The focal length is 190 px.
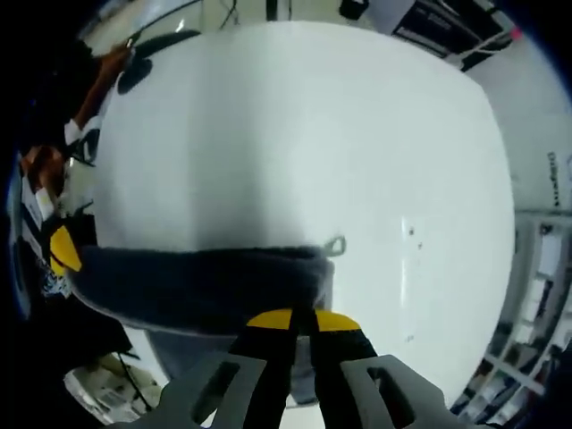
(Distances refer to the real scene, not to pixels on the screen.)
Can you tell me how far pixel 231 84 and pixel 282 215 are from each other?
0.743 ft

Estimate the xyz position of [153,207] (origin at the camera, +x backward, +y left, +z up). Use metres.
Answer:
(-0.221, 0.216, 0.024)

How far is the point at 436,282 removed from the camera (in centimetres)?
28.6

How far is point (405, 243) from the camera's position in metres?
0.270

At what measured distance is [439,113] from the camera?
272 millimetres

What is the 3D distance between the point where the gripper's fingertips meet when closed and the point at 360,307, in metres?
0.180

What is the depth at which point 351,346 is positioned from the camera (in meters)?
0.070

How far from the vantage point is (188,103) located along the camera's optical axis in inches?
8.54

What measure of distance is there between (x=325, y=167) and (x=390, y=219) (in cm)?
12.4

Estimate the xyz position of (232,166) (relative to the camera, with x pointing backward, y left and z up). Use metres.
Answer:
(-0.234, 0.087, 0.076)

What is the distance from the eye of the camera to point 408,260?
0.272 metres

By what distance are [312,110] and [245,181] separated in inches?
5.63

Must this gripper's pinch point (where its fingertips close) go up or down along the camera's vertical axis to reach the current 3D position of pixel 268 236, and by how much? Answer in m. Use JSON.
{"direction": "up", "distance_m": 0.039}

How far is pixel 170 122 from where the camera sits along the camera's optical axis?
216 mm

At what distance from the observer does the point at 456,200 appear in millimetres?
283

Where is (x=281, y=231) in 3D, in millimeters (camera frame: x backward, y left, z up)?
(-245, 22, -9)

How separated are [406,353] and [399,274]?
0.210 metres

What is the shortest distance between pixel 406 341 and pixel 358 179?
1.101 ft

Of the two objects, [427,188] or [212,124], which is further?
[427,188]

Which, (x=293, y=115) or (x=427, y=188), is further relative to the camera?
(x=427, y=188)

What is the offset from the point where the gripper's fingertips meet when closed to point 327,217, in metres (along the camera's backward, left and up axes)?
(-0.124, -0.028, 0.064)

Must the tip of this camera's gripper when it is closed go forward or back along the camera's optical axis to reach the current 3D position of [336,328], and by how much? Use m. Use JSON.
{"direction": "back", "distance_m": 0.043}

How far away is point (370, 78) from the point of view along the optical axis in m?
0.250

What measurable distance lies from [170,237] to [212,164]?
0.121 metres
